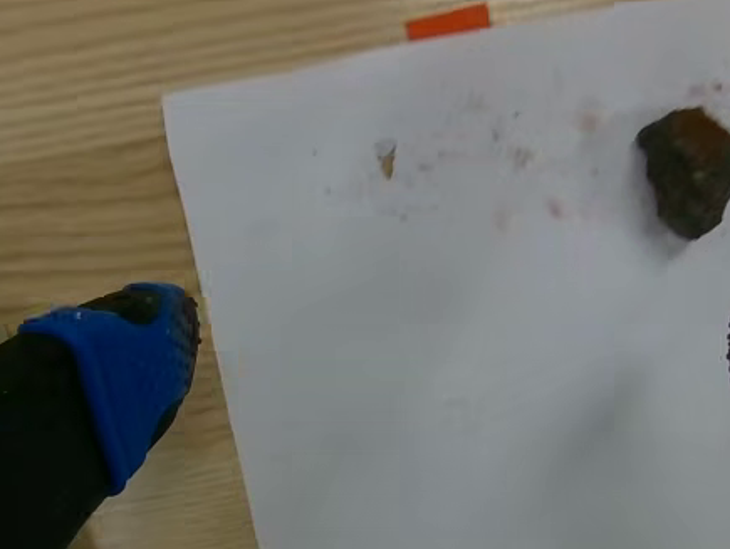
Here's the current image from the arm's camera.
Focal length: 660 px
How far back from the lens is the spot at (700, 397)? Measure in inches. 6.4 in.
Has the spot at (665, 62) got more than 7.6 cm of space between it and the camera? Yes.
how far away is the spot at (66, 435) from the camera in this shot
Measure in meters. 0.083 m.
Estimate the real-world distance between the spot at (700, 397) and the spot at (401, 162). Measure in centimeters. 9.6 cm.
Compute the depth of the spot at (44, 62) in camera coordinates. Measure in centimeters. 16.6 cm.
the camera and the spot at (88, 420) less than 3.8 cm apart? No.
